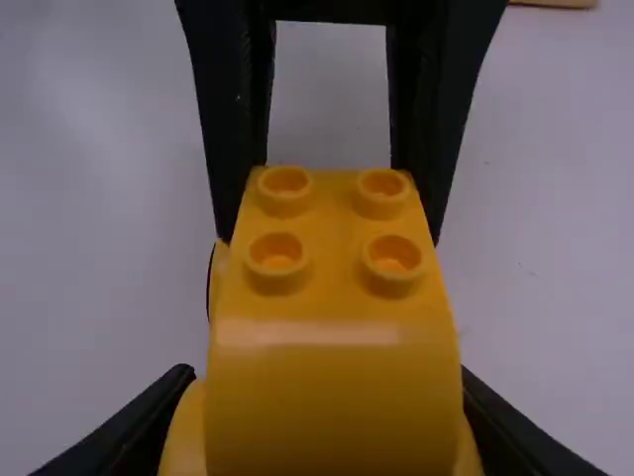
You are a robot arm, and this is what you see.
Operator: From point (21, 176), how far is point (60, 41), in centimeters?
Robot: I'd say 14.3 centimeters.
Operator: From the camera's point of view, which is nearer: point (21, 176) or point (479, 402)?
Robot: Point (479, 402) is nearer the lens.
Operator: Tell which is farther away: point (92, 363) or point (60, 41).
Robot: Looks like point (60, 41).
Operator: Give me the range from the camera to point (190, 134). Measure in centimeters.
Robot: 18.6 centimeters, roughly.
Operator: Could you work out the distance between point (190, 134) and point (10, 172), in centimeters?
Robot: The distance is about 7.6 centimeters.
Operator: Compute the depth difference, point (10, 172) minus point (617, 390). Measure in centimeters.
Robot: 5.0 centimeters behind.
